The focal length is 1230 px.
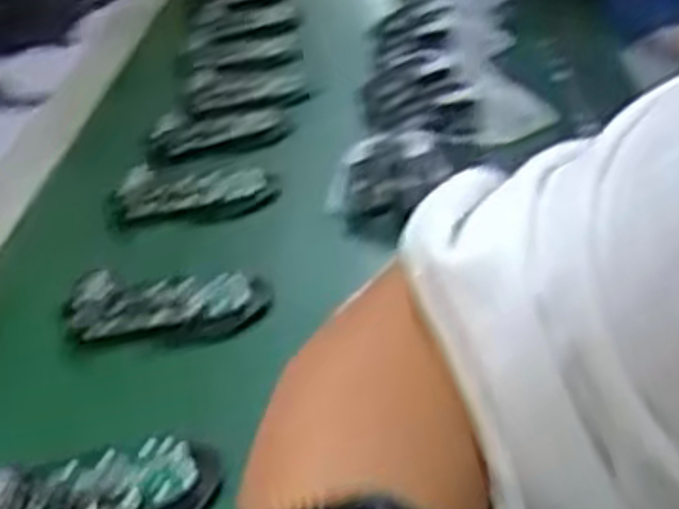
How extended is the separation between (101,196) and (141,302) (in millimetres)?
206

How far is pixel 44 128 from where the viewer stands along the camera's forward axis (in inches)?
44.20

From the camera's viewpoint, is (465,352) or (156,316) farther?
(156,316)

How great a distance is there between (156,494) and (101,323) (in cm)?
18.3

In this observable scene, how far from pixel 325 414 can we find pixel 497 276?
2.37 inches

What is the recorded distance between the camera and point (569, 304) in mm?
327

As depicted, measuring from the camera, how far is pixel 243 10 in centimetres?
139.8

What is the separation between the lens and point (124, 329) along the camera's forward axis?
673mm

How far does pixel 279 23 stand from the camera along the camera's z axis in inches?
52.61

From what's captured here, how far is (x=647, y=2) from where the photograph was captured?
135.9cm

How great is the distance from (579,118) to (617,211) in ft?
2.12

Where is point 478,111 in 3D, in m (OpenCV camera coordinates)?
(0.100, -0.104, 0.920)

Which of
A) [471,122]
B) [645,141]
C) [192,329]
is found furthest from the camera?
[471,122]

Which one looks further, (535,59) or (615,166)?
(535,59)

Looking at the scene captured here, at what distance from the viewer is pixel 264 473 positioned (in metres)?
0.33

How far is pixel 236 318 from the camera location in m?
0.68

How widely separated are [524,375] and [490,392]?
0.01 metres

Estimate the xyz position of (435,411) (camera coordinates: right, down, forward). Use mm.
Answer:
(26, 43, 342)

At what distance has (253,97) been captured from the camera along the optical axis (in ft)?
3.48

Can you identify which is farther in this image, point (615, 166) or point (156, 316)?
point (156, 316)

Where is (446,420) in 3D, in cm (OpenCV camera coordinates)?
(2.9, 4.6, 34.3)

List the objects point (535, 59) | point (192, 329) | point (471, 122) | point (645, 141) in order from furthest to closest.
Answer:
point (535, 59)
point (471, 122)
point (192, 329)
point (645, 141)

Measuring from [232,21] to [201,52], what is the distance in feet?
0.40
